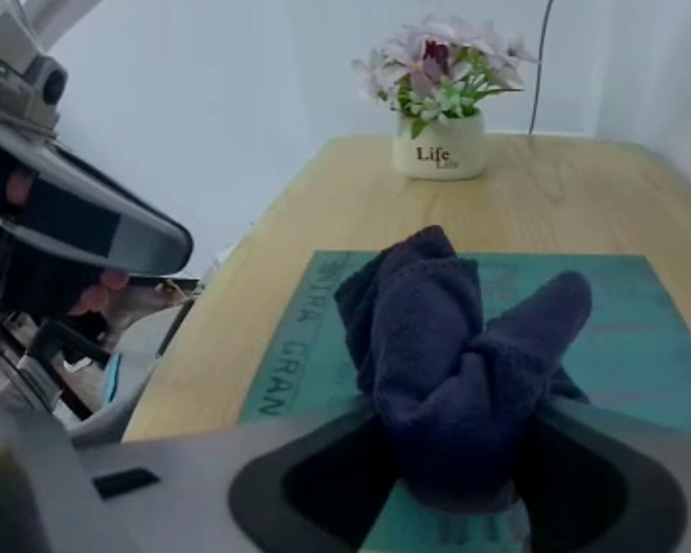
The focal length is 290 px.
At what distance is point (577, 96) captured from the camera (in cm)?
41.1

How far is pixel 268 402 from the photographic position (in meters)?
0.151

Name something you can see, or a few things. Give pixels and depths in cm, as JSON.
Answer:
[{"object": "cloth", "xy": [451, 336], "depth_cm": 9.6}, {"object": "book", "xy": [655, 336], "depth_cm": 10.1}]

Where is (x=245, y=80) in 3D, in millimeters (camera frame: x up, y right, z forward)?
(485, -288, 694)

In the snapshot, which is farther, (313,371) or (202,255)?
(202,255)

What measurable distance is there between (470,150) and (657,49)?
1.589 feet

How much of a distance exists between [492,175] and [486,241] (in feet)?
0.475

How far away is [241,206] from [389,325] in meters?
1.006

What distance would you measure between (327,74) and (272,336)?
652mm

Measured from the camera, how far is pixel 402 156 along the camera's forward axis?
1.133 ft

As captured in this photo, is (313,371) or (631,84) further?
(631,84)

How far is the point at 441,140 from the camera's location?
0.305 meters

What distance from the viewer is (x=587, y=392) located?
0.332 feet

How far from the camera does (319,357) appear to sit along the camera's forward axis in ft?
0.530

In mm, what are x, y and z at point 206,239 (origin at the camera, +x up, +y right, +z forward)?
(137, -558, 1203)

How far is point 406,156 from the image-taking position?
340mm

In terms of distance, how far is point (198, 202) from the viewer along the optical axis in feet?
3.518

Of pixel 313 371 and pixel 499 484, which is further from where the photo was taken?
pixel 313 371
